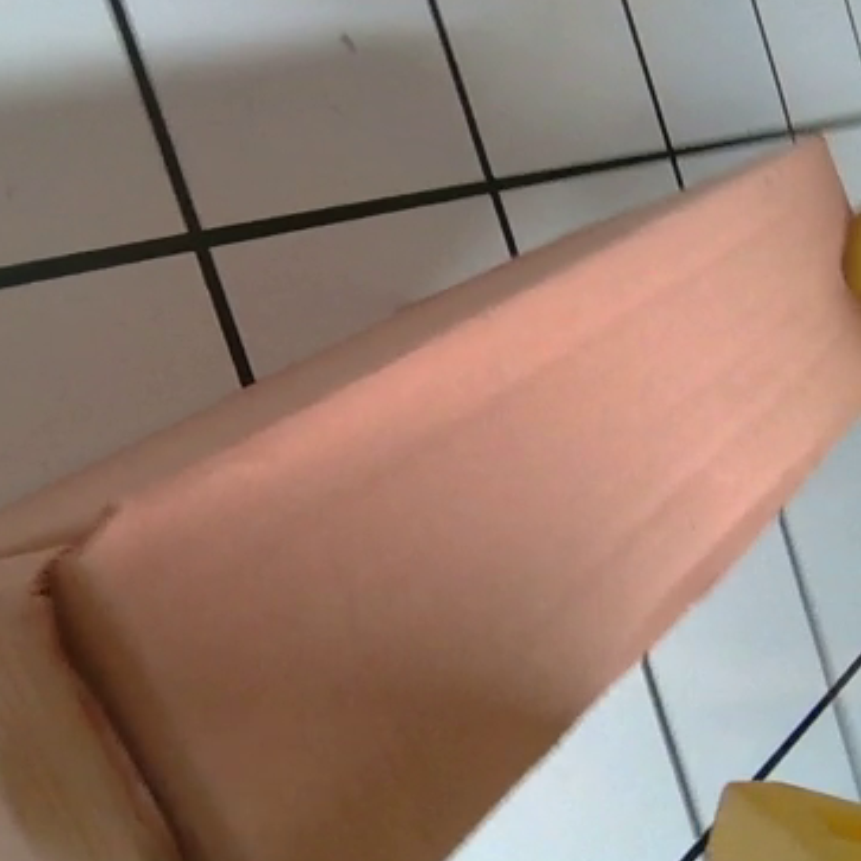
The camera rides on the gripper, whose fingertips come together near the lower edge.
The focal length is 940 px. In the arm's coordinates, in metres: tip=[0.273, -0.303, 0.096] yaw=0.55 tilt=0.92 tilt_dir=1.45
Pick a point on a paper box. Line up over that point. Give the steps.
Paper box: pixel (383, 551)
Where the gripper would land: (19, 767)
Gap right in the image ≈ -0.006 m, ignoring height (the point only appears right of the landing spot because of the viewpoint)
Gap up in the image ≈ 0.025 m
Image right, in the arm's axes = (cos(yaw), sin(yaw)) = (cos(0.55), sin(0.55)) = (0.853, 0.523)
Image up, in the arm's axes = (-sin(yaw), cos(yaw)) = (-0.523, 0.853)
Move = gap right × image right + gap up × image up = -0.006 × (0.853, 0.523) + 0.025 × (-0.523, 0.853) = (-0.018, 0.018) m
New position = tip + move = (0.273, -0.303) + (-0.018, 0.018) = (0.255, -0.285) m
Length of the move = √((-0.018)² + 0.018²) = 0.025 m
Lined up to begin with (within 0.02 m)? 0.025 ≥ 0.02, so no
